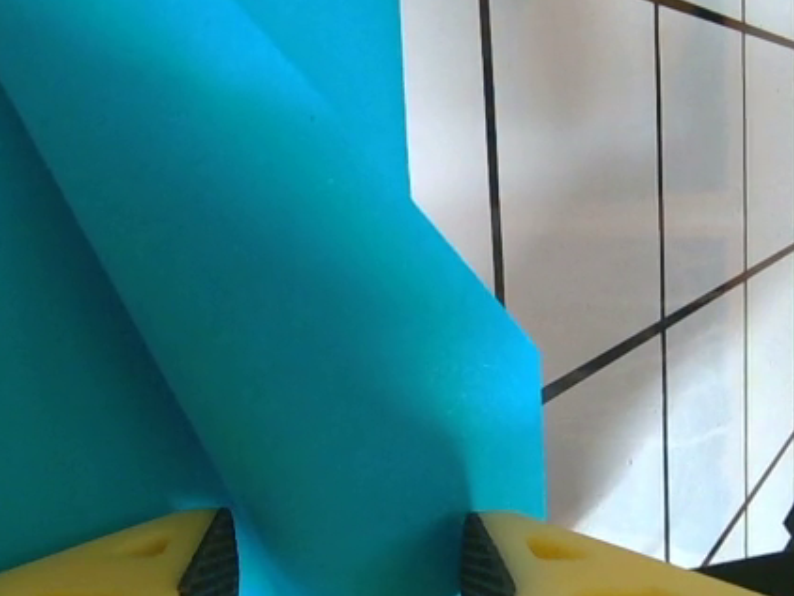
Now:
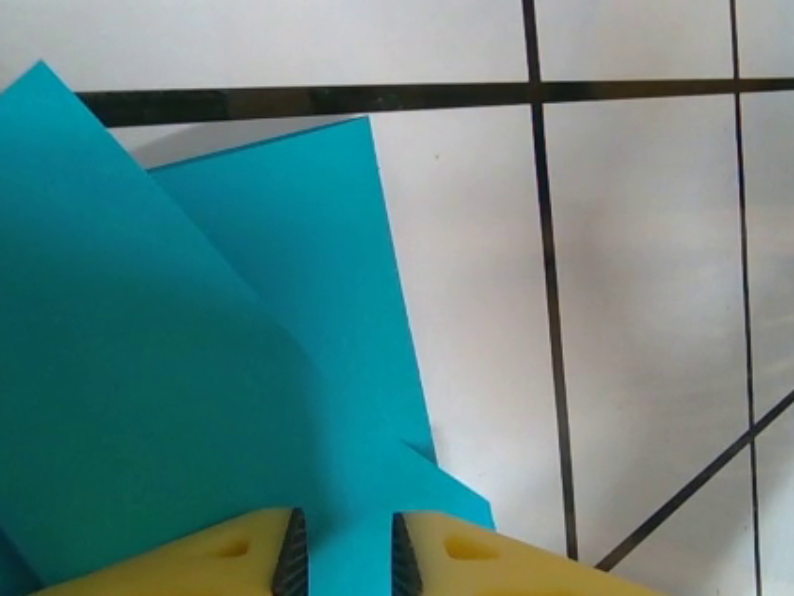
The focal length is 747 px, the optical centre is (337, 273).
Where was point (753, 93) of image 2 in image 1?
[669, 8]
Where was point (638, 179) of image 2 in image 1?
[569, 50]
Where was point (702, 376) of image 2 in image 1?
[621, 255]
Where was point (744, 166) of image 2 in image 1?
[661, 73]
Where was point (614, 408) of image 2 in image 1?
[543, 256]
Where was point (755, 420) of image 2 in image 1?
[666, 313]
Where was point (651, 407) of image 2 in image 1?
[576, 266]
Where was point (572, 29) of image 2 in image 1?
out of view
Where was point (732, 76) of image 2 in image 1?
out of view
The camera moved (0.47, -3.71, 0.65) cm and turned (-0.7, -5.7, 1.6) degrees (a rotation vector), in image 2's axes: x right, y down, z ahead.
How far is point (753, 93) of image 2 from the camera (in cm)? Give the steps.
Match in image 1: (669, 8)
Lens distortion: small
Corrected for the turn = (669, 8) rotated by (0.7, 5.7, -1.6) degrees = (756, -27)
Parallax in y = -27 - 93 = -120 px
Pixels from centre = -27 - 273 = -300 px
Depth = (focal length × move down - pixels from centre × move ahead) / parallax = (747 × (-3.71) - (-300) × 0.65) / (-120) = (-2771.37 - (-195)) / (-120) = -2576.37 / (-120) = 21.5 cm
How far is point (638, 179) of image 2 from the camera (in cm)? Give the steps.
Match in image 1: (569, 50)
Lens distortion: small
Corrected for the turn = (569, 50) rotated by (0.7, 5.7, -1.6) degrees = (648, 24)
Parallax in y = 24 - 179 = -155 px
Pixels from centre = 24 - 273 = -249 px
Depth = (focal length × move down - pixels from centre × move ahead) / parallax = (747 × (-3.71) - (-249) × 0.65) / (-155) = (-2771.37 - (-161.85)) / (-155) = -2609.52 / (-155) = 16.8 cm
